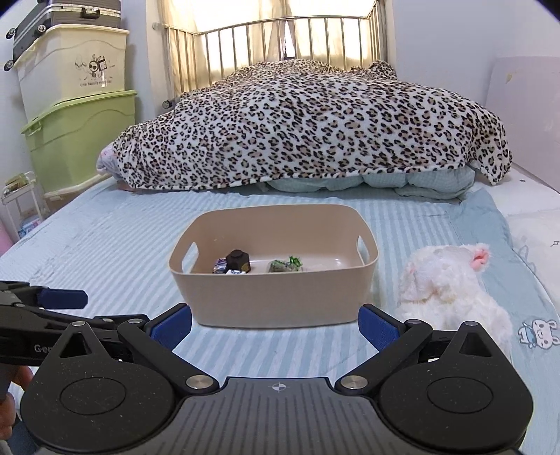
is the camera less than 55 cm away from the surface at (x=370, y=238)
yes
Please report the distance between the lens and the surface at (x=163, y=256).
54.2 cm
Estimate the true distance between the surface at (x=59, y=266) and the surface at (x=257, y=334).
58.7 cm
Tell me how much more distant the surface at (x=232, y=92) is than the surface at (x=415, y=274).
51.8 cm
